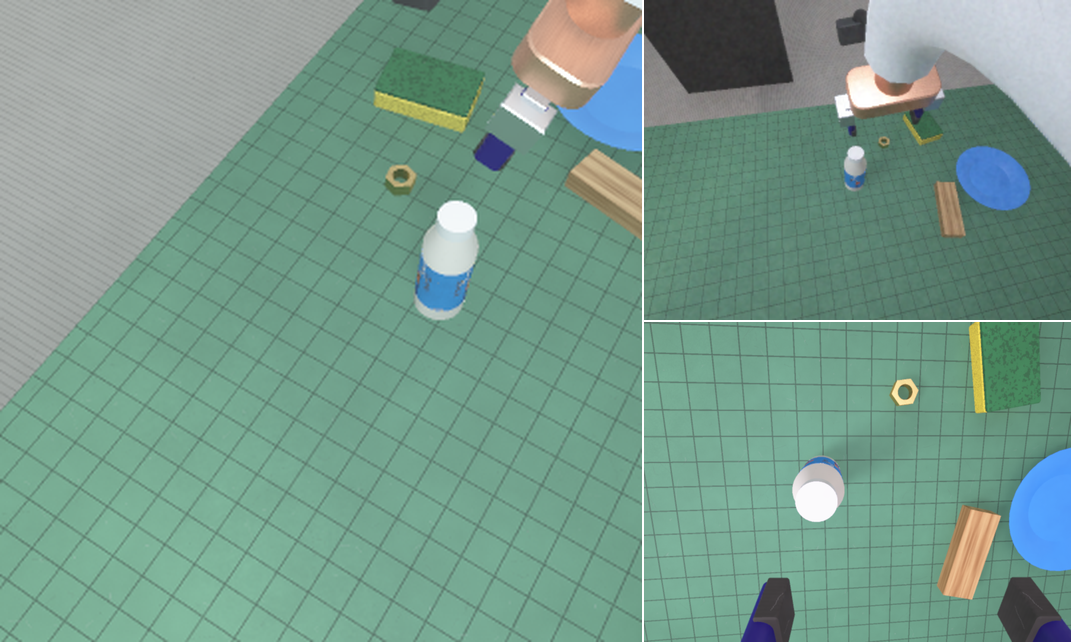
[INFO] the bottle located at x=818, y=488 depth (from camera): 18.6 cm
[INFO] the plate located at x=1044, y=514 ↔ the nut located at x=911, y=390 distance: 24.0 cm
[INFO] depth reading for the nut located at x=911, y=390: 28.7 cm
